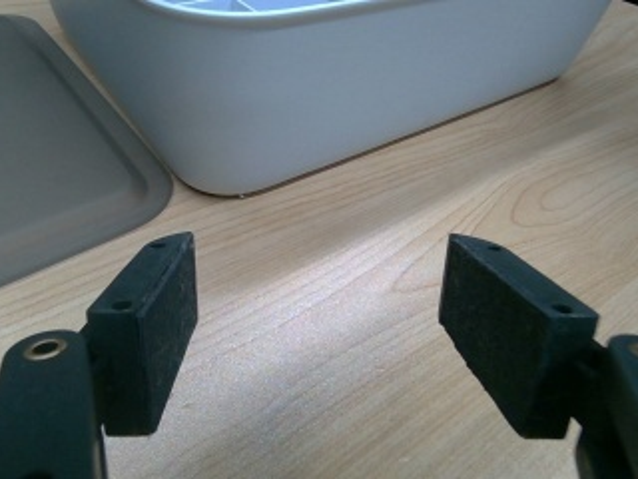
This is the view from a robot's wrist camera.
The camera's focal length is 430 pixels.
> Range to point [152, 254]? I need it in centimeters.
about 8.6 cm
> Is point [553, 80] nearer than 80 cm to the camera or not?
yes
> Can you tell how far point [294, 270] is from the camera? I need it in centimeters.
about 16.7 cm
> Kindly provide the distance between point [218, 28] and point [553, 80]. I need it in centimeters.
about 27.3 cm
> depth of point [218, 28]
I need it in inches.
about 5.2 in
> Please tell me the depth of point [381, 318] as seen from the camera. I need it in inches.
about 6.2 in
